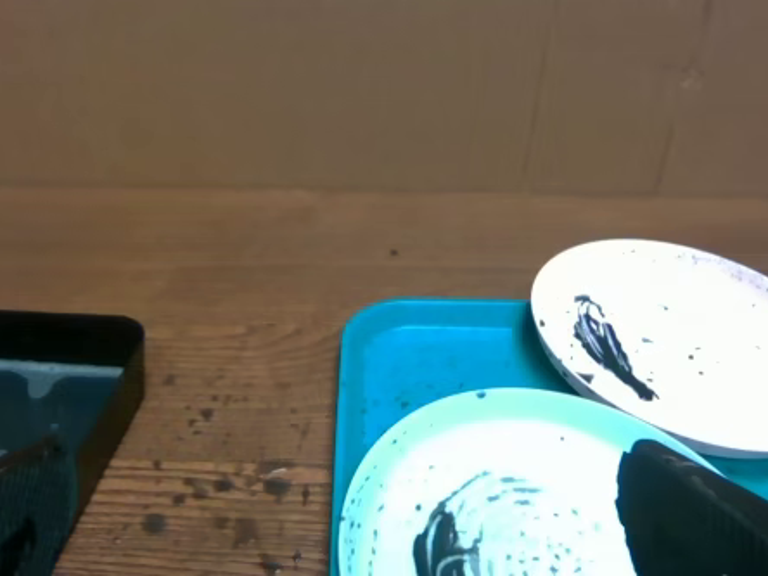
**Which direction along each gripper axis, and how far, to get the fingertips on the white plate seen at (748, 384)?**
right by 0.242 m, down by 0.140 m, forward by 0.200 m

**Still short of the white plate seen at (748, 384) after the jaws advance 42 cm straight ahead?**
no

